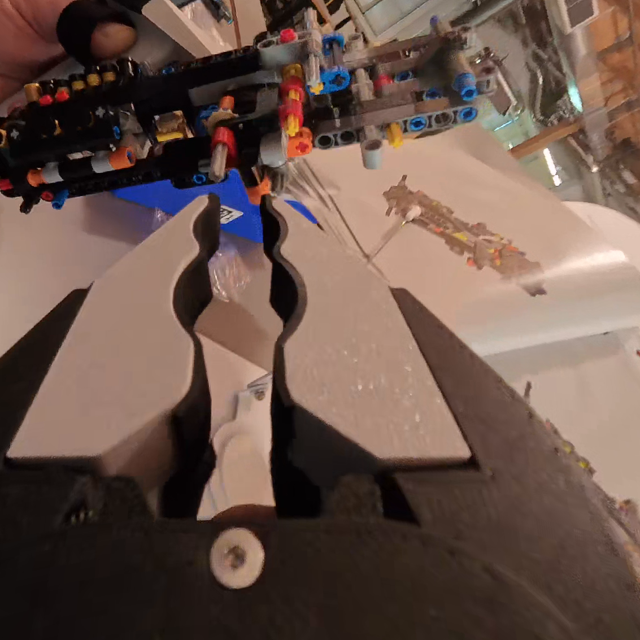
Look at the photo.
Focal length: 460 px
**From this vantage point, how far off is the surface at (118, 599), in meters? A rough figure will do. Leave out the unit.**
0.05

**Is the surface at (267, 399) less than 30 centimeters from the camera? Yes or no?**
no

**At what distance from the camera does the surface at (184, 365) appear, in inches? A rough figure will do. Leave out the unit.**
3

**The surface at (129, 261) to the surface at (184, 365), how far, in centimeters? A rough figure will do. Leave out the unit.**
3

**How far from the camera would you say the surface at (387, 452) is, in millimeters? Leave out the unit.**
71

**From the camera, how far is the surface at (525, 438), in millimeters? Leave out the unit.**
76

